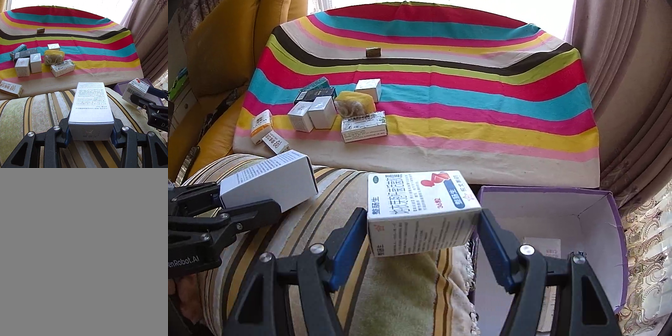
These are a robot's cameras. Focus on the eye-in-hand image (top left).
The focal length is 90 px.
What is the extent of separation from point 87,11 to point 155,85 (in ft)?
3.990

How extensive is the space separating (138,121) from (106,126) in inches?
4.24

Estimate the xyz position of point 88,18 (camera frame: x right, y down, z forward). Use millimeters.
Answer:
(22, -533, 587)

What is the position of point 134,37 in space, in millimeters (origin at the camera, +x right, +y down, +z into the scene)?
(356, -340, 513)

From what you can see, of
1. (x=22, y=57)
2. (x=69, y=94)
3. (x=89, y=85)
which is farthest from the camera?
(x=22, y=57)

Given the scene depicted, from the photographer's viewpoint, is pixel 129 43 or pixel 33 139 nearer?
pixel 33 139

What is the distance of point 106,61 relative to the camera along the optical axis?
39.9 cm

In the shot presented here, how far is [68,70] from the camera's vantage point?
0.925 ft

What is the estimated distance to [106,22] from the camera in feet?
2.026

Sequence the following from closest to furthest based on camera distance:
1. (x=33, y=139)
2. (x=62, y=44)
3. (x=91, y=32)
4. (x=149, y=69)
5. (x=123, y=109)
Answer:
(x=33, y=139) < (x=123, y=109) < (x=62, y=44) < (x=91, y=32) < (x=149, y=69)

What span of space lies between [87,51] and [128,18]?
44.2 centimetres

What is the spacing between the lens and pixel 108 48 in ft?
1.641

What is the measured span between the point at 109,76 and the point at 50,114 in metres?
0.270

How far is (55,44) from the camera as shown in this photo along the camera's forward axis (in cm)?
30.9

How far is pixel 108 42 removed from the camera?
54.0 cm

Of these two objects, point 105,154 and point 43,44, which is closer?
point 105,154

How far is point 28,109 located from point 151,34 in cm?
106.2

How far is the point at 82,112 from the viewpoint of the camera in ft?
0.280

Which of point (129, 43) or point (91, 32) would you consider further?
point (91, 32)

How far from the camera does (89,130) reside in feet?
0.260

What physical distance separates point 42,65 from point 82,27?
0.499 metres

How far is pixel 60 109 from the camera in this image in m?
0.139

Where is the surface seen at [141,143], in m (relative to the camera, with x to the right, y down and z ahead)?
(0.050, 0.053, 0.055)
